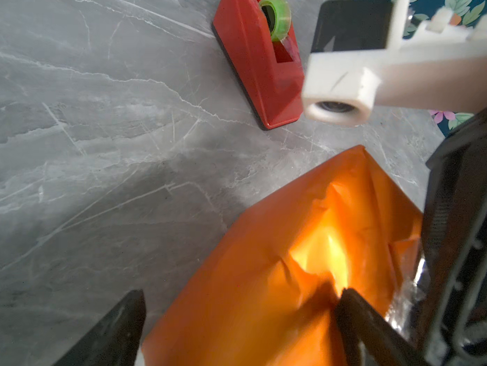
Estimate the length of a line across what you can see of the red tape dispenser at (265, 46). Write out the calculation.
Actual span ≈ 7.9 cm
Opposite edges: (231, 63), (294, 32)
Span in the image = √((294 - 231)² + (63 - 32)²) = 70 px
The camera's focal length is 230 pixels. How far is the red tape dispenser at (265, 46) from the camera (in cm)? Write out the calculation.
Depth = focal length · actual span / span in the image = 230 · 7.9 / 70 = 26.0 cm
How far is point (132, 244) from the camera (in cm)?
17.8
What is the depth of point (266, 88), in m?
0.26
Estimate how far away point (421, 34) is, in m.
0.10
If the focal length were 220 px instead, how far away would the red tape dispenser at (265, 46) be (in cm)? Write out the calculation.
Depth = focal length · actual span / span in the image = 220 · 7.9 / 70 = 24.8 cm
